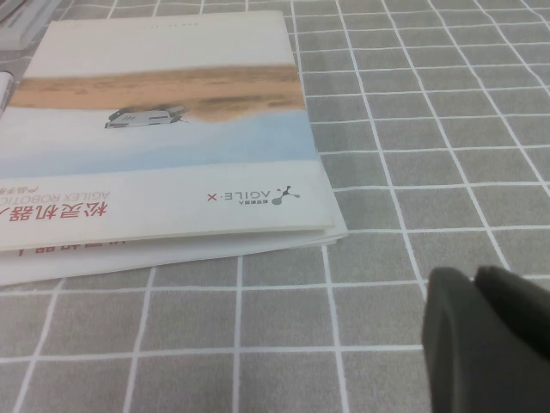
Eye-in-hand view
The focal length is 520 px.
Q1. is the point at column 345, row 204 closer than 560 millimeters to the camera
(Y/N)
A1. Y.

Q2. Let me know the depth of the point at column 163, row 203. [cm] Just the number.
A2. 30.7

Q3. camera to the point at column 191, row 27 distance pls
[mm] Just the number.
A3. 503

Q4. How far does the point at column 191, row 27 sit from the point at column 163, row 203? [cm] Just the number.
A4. 26.1

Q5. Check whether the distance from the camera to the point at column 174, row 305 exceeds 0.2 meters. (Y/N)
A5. Y.

